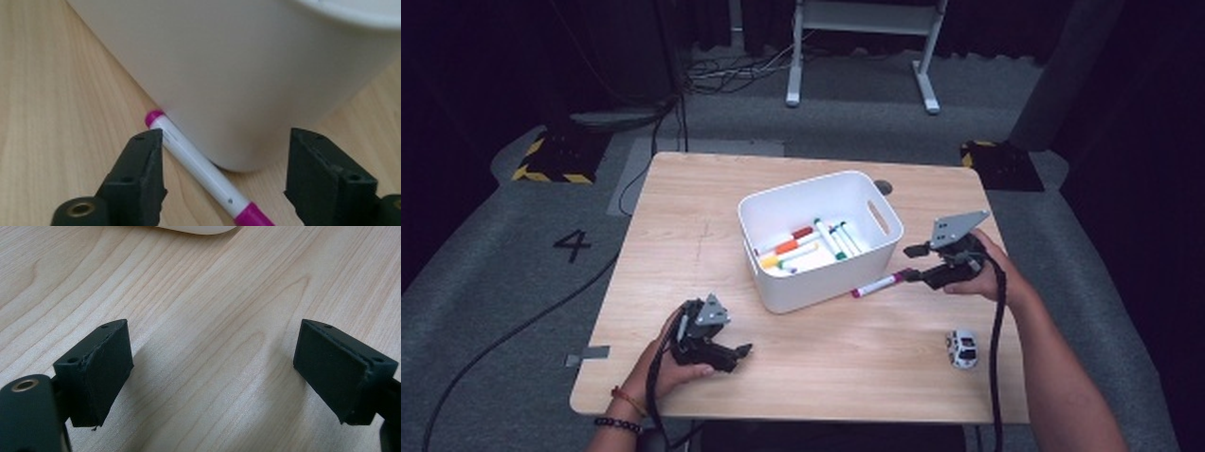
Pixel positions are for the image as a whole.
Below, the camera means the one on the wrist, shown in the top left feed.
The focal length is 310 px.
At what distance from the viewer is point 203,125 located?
0.567 ft

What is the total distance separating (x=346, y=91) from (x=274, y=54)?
35 millimetres

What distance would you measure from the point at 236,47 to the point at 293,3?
3.1 centimetres

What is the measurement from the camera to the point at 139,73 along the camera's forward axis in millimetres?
206

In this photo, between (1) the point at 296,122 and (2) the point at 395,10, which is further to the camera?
(2) the point at 395,10

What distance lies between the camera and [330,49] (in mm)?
88

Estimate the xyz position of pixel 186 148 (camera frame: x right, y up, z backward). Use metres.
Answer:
(-0.009, -0.023, -0.199)

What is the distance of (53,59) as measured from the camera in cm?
23.6

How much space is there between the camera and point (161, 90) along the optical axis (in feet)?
0.625

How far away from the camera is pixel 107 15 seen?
0.193m

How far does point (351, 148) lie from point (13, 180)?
0.235m

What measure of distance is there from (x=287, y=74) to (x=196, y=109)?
0.072 metres

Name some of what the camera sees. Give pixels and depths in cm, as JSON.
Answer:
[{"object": "white bin", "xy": [241, 53], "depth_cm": 11.0}, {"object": "magenta marker", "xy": [223, 192], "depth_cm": 18.8}]

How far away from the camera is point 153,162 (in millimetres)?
83

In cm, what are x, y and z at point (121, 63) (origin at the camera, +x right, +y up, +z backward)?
(-5.6, 3.6, -22.5)

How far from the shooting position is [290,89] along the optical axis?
0.110 m

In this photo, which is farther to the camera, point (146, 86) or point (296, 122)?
point (146, 86)

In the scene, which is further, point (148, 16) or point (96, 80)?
point (96, 80)
